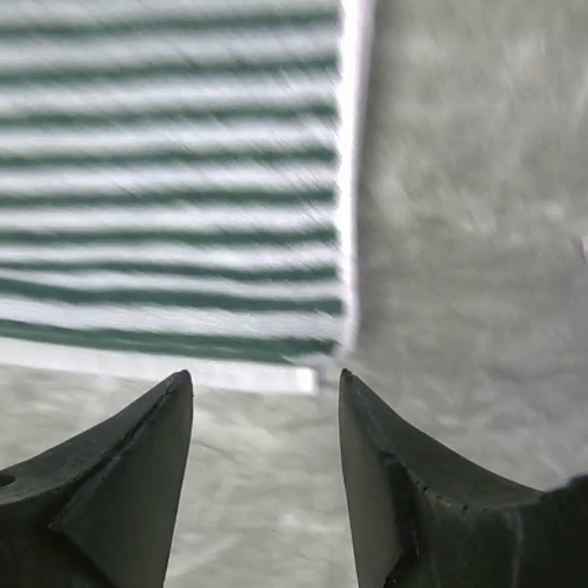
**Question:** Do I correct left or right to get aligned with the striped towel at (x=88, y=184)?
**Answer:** left

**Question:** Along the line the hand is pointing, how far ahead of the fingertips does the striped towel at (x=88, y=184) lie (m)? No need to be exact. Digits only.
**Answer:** 0.12

